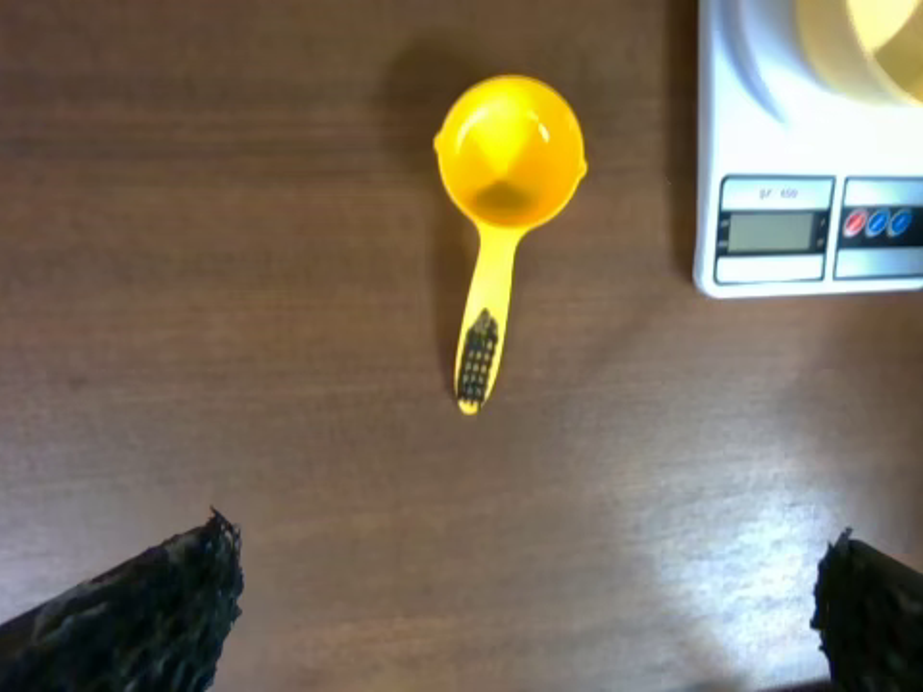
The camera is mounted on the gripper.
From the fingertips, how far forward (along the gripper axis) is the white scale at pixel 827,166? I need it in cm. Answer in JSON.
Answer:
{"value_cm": 26.3}
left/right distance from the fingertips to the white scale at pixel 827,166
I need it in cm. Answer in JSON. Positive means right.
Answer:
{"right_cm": 15.1}
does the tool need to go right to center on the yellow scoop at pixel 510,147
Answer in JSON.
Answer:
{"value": false}
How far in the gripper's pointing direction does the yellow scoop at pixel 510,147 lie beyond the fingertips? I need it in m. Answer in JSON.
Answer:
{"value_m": 0.237}
